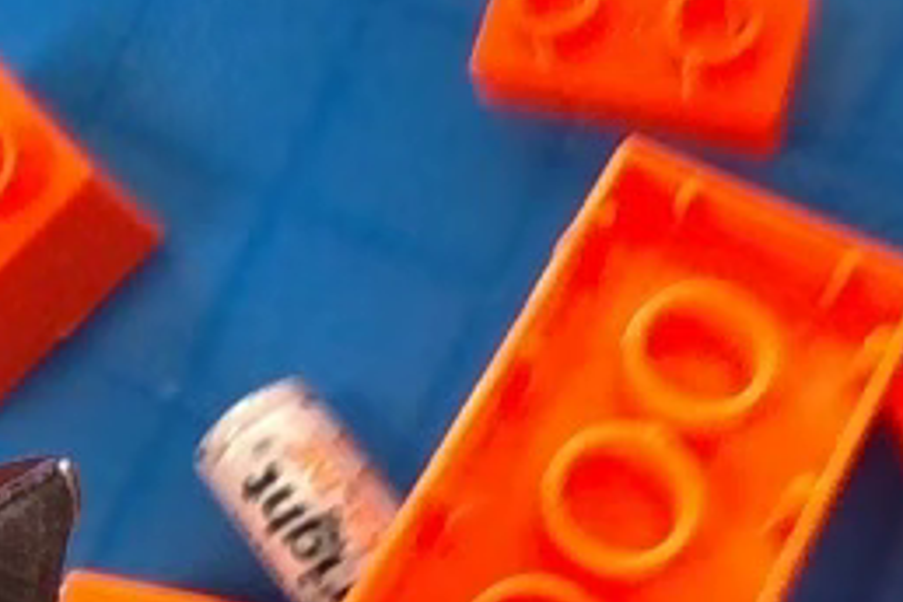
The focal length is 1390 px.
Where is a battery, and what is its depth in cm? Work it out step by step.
Pixel: (285, 470)
Edges: (245, 539), (361, 455)
Span in the image = √((361 - 245)² + (539 - 455)²) = 143 px
Real span ≈ 1.4 cm
Depth = focal length · real span / span in the image = 1390 · 1.4 / 143 = 13.6 cm
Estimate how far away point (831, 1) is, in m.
0.146
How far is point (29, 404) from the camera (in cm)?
15.5
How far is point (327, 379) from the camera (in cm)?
14.8
